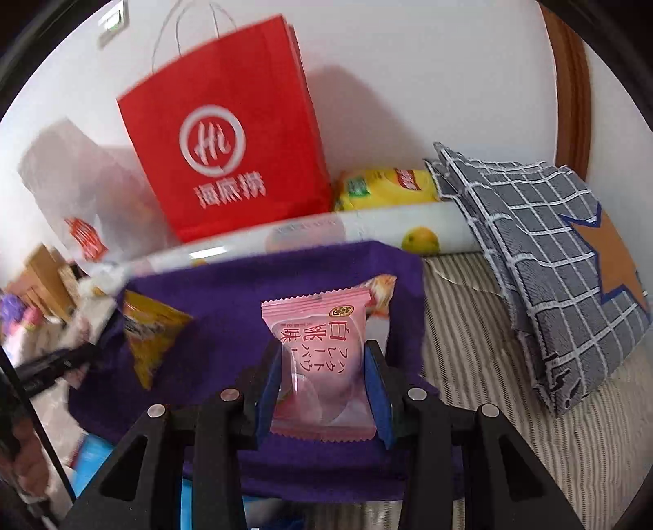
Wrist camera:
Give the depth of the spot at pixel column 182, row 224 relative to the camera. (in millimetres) 306 millimetres
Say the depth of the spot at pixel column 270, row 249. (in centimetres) 25.0 centimetres
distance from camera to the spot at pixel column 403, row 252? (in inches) 8.7 inches
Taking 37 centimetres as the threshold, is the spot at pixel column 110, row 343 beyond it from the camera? no
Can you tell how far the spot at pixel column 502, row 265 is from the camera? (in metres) 0.179 metres
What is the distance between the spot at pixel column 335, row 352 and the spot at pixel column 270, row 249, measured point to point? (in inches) 6.5 inches
